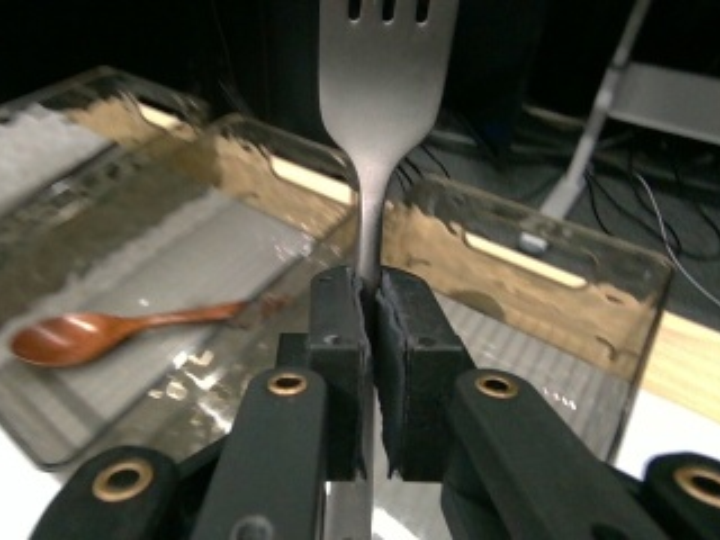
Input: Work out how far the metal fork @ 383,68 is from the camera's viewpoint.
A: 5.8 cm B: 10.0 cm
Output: B: 10.0 cm
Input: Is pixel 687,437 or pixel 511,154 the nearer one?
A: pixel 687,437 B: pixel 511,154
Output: A: pixel 687,437
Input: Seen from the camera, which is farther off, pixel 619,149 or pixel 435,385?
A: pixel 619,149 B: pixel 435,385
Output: A: pixel 619,149
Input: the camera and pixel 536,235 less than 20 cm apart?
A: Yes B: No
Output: B: No
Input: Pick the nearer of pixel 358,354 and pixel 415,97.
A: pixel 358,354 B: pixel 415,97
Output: A: pixel 358,354
